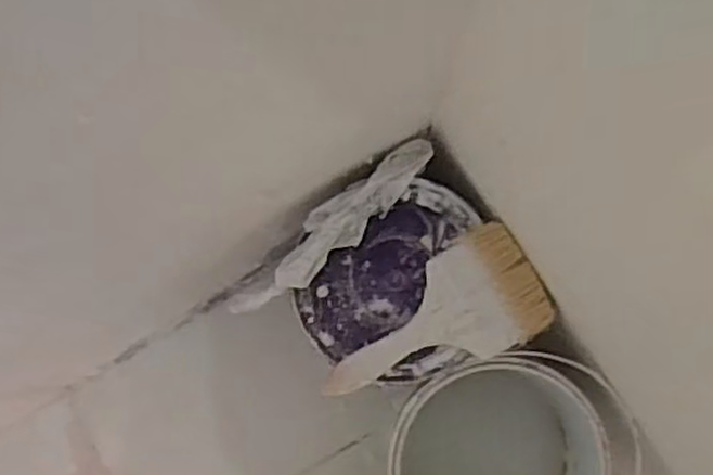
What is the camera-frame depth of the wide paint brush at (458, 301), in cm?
65.6
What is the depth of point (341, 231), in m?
0.649
